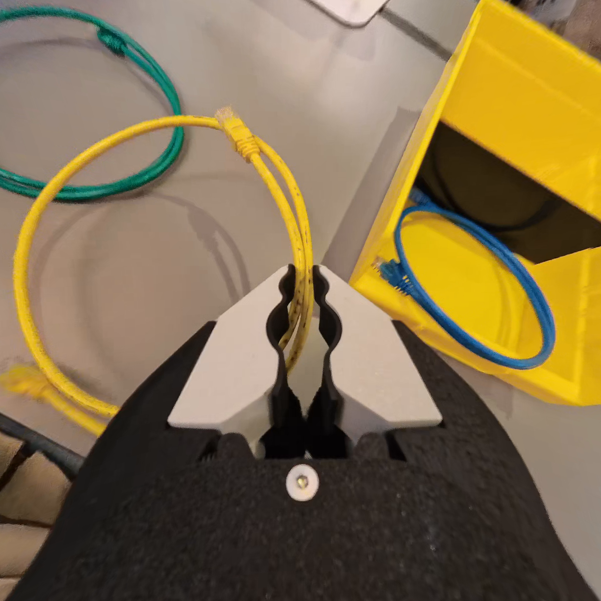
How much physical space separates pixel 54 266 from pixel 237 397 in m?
0.22

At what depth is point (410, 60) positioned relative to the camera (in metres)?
0.35

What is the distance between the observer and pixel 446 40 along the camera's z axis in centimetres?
37.6

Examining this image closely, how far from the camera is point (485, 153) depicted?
0.22 meters

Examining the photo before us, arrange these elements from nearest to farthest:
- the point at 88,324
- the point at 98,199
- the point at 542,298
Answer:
1. the point at 88,324
2. the point at 98,199
3. the point at 542,298

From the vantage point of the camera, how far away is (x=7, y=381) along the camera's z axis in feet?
0.60

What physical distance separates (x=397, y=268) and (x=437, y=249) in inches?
4.39

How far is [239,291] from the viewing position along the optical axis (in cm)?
23.0

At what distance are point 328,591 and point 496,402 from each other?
0.28 meters

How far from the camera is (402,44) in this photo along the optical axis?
0.35 meters

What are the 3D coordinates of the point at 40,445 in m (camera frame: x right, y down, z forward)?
(-0.219, 0.122, 0.237)

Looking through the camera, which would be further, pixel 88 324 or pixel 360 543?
pixel 88 324

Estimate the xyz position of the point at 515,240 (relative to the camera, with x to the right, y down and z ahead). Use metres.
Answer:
(0.229, -0.065, 0.280)

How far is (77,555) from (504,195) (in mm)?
329

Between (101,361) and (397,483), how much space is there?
218mm

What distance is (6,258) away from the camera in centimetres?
20.2

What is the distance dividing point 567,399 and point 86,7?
56.5 cm

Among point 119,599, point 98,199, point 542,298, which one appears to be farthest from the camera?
point 542,298

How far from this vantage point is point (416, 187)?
10.88 inches

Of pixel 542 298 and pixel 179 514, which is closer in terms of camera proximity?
pixel 179 514

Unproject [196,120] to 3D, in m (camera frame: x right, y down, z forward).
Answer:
(-0.066, -0.114, 0.170)

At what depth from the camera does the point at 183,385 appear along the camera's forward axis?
74 mm

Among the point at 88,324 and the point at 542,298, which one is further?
the point at 542,298
